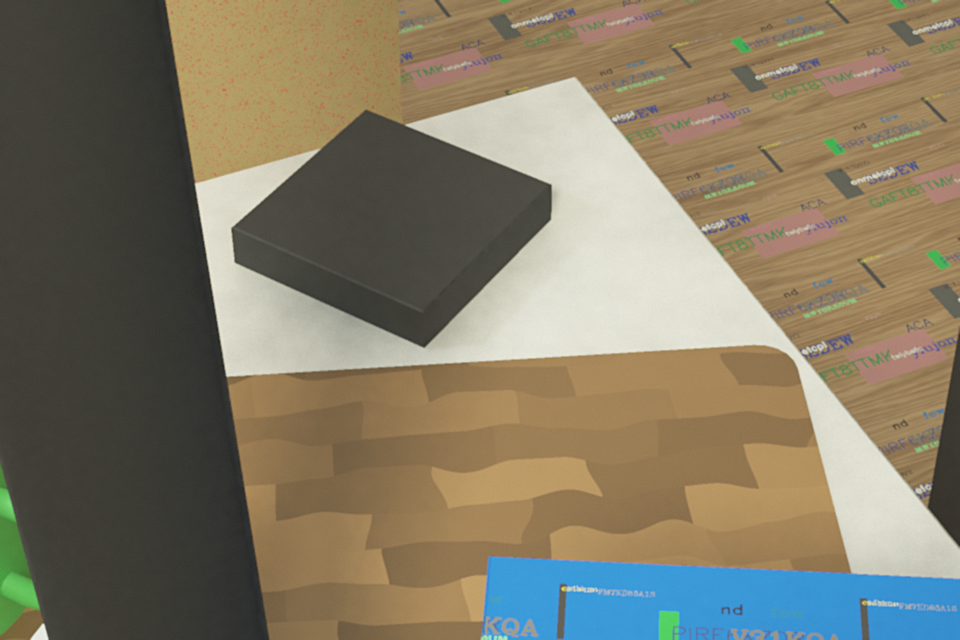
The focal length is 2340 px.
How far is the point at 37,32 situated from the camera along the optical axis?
47.4 centimetres

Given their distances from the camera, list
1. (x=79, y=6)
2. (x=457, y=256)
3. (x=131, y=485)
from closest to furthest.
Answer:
1. (x=79, y=6)
2. (x=131, y=485)
3. (x=457, y=256)

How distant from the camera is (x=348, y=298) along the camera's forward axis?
39.05 inches

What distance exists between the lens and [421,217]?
3.324ft

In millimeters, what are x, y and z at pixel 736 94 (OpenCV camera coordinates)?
(286, -251, 2599)

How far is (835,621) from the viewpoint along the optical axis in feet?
1.922

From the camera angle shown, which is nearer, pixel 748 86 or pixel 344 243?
pixel 344 243

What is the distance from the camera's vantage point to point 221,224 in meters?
1.044

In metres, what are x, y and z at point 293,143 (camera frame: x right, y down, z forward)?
(-0.113, -0.107, 1.415)

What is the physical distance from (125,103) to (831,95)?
2160 mm

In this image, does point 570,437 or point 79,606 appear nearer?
point 79,606

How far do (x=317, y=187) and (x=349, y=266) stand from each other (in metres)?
0.056

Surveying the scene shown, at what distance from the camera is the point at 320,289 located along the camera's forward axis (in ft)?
3.279

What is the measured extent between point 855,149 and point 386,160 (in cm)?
155.2

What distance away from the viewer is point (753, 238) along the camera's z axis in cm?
241.7

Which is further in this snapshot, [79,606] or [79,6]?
[79,606]

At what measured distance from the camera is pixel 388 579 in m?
0.887

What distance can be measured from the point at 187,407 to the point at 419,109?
6.676ft

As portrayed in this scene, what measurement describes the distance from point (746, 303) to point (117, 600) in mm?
461

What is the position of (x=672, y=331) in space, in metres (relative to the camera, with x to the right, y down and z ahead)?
(0.082, 0.005, 0.990)

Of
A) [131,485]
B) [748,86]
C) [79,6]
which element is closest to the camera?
[79,6]

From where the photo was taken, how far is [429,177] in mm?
1034

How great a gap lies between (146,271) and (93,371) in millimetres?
29
